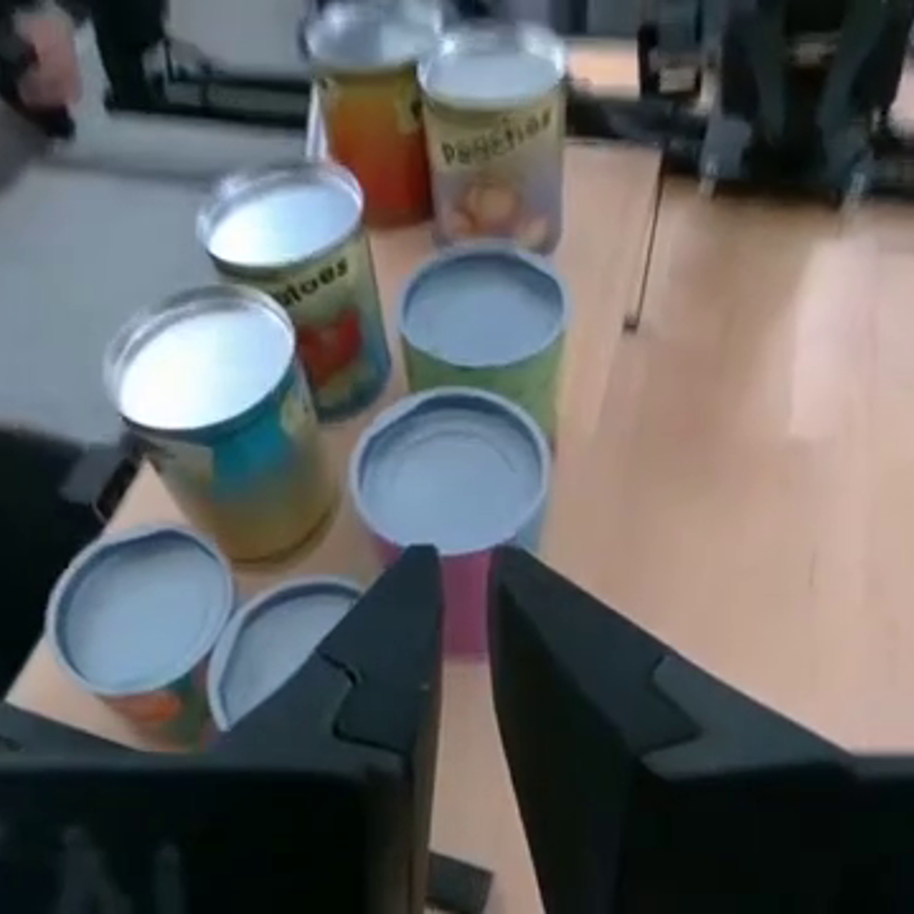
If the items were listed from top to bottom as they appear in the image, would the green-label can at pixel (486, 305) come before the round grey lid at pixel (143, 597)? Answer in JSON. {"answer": "yes"}
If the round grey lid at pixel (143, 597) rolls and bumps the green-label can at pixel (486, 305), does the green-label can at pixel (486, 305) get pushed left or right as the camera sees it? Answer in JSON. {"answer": "right"}
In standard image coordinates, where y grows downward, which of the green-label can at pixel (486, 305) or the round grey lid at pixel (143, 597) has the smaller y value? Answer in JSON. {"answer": "the green-label can"}
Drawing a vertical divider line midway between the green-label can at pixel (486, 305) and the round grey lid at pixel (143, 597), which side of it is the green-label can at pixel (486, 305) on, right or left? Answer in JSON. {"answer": "right"}
